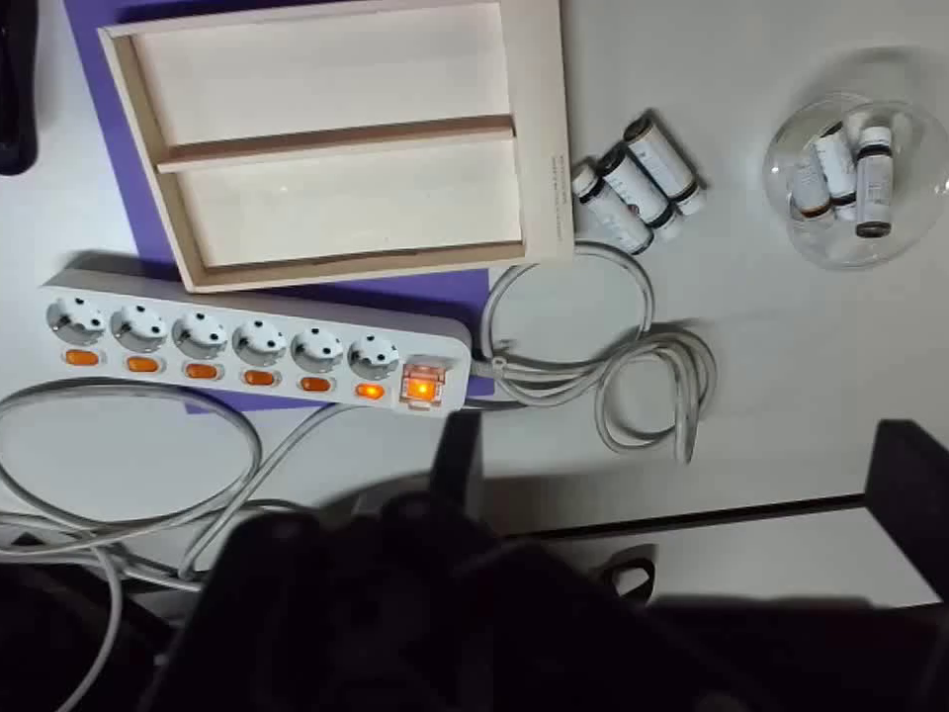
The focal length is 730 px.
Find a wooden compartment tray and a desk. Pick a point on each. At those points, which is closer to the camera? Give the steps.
Wooden compartment tray: at (541, 128), depth ≈ 49.7 cm
Desk: at (797, 365), depth ≈ 65.1 cm
Compare the depths: 49.7 < 65.1
Answer: wooden compartment tray
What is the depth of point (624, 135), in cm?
52.9
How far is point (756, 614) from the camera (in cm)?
9.5
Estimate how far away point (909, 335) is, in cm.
65.0
